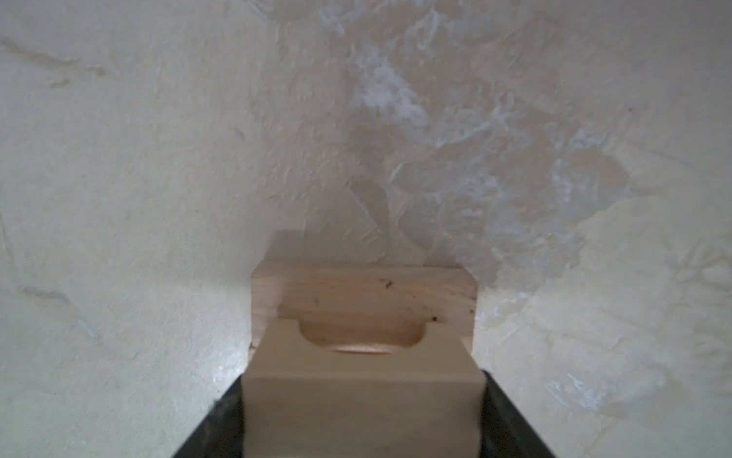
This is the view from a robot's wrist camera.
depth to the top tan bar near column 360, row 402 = 82 mm
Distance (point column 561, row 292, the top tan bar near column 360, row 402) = 89 mm
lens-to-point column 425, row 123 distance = 112 mm
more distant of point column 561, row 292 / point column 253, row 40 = point column 561, row 292
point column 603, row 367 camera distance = 135 mm
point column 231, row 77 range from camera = 108 mm
